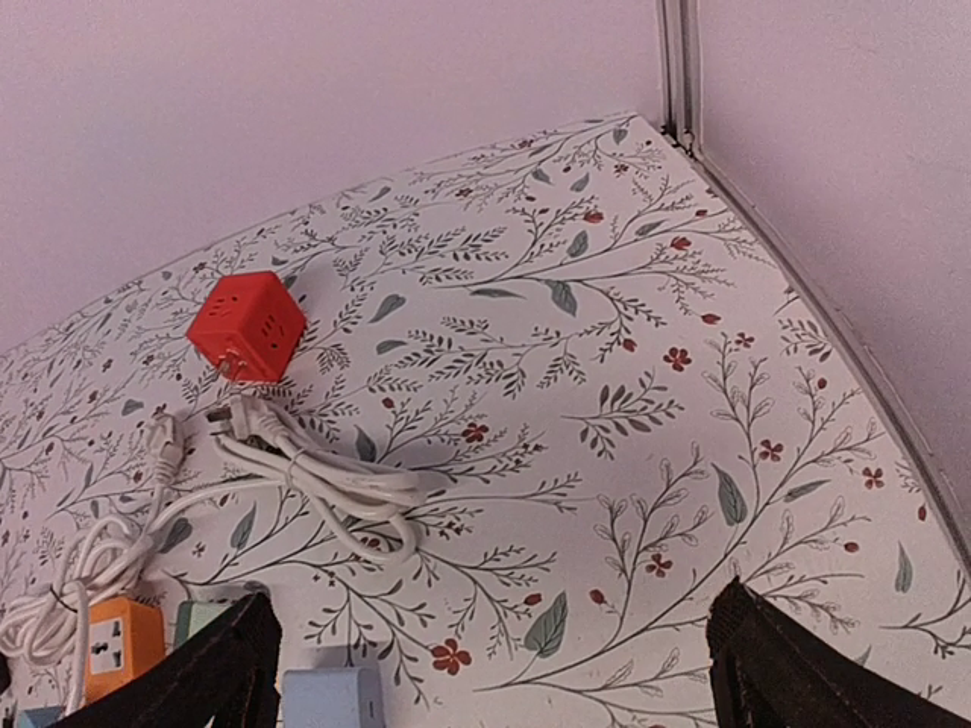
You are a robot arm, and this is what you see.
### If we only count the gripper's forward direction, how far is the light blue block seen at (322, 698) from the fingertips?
5 cm.

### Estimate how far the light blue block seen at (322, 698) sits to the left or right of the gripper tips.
8 cm to the left.

